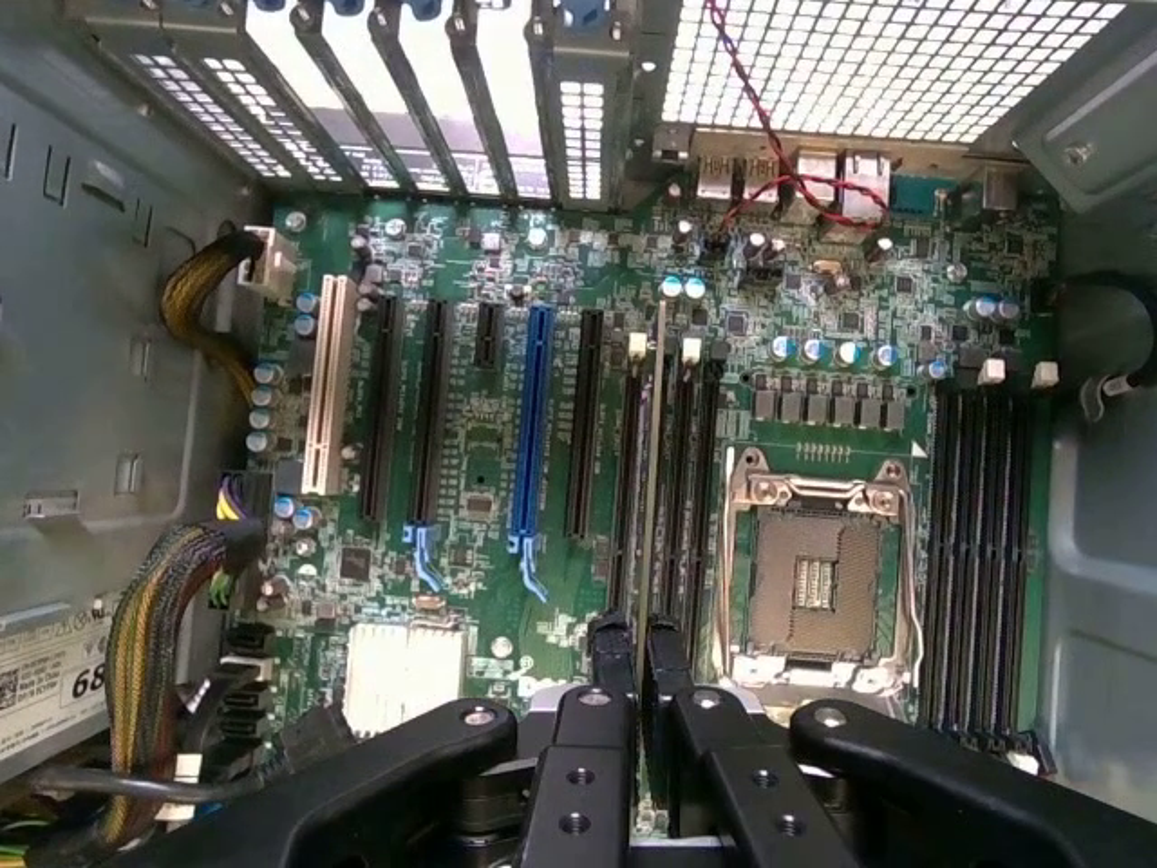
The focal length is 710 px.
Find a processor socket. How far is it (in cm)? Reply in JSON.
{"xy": [810, 579], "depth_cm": 27.9}
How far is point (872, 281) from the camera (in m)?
0.29
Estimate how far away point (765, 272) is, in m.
0.28
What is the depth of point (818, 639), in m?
0.28
